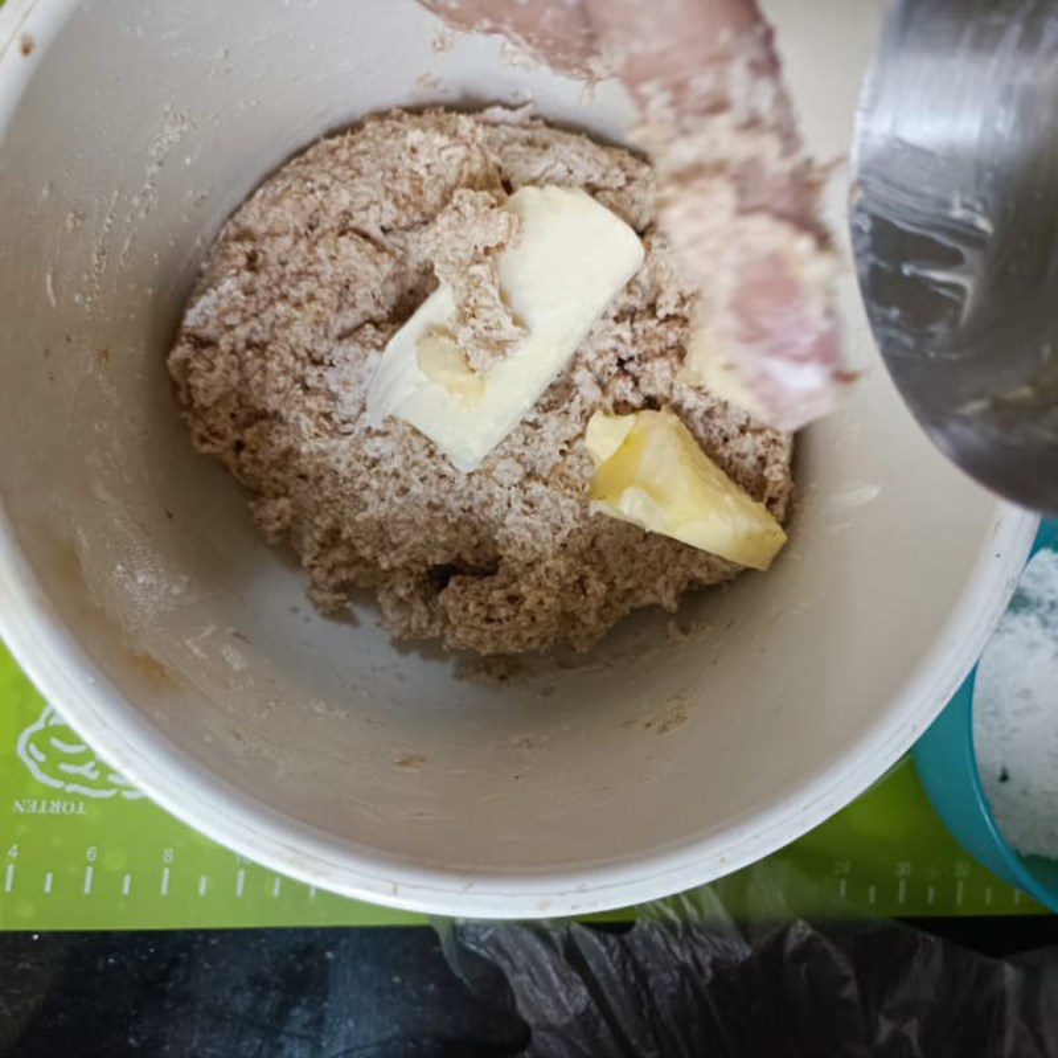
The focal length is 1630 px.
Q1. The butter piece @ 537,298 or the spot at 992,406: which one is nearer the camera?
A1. spot at 992,406

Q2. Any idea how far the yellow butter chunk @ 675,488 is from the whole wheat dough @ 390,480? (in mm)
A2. 88

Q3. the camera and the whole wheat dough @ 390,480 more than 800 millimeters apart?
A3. No

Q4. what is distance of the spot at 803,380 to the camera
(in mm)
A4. 452

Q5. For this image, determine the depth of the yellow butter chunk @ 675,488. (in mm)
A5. 441

